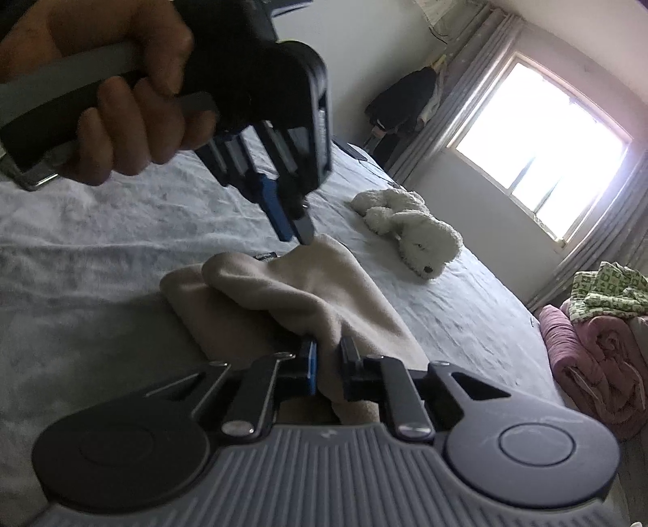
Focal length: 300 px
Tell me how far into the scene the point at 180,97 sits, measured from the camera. Around 0.114 m
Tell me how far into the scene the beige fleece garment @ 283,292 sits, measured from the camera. Around 0.157 m
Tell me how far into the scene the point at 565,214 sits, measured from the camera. Around 1.963 m
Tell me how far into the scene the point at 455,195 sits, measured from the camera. Around 2.393 m
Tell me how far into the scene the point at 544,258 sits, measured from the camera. Around 1.982 m
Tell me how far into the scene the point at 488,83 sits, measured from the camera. Around 2.060 m
